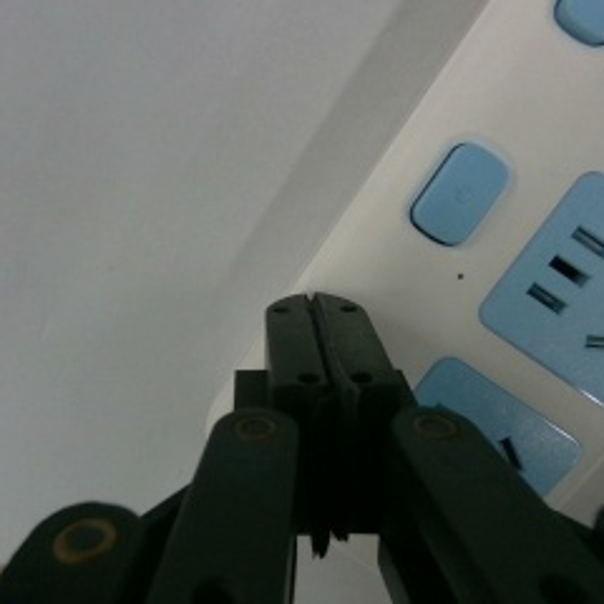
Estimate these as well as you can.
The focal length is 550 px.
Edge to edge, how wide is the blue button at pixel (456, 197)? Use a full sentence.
A grasp on the blue button at pixel (456, 197) requires a jaw opening of about 1.2cm.
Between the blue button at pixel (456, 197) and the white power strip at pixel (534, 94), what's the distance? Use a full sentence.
A straight line from the blue button at pixel (456, 197) to the white power strip at pixel (534, 94) would be 2.2cm long.
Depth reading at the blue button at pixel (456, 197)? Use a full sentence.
The camera is separated from the blue button at pixel (456, 197) by 10.1cm.
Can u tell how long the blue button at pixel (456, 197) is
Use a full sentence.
The length of the blue button at pixel (456, 197) is about 1.8cm.
